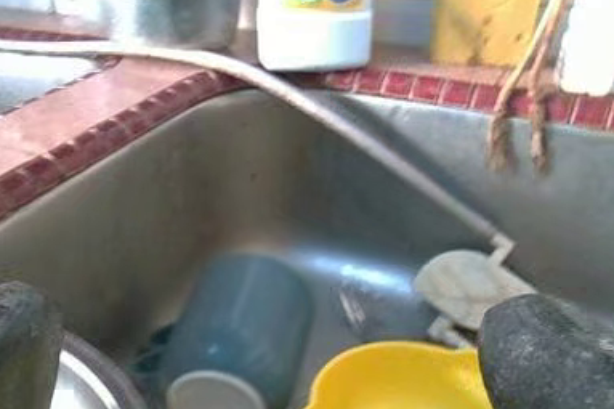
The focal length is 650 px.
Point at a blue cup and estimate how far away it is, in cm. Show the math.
Location: (233, 358)
Opposite edges: (175, 329), (299, 367)
Apparent size = √((299 - 175)² + (367 - 329)²) = 130 px
True size ≈ 7.7 cm
Distance from the camera = focal length · true size / apparent size = 650 · 7.7 / 130 = 38.5 cm
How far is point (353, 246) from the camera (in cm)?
49.1
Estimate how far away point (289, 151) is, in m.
0.470
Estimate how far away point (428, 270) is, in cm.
45.2
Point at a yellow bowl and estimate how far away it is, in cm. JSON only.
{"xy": [379, 390], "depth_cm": 35.6}
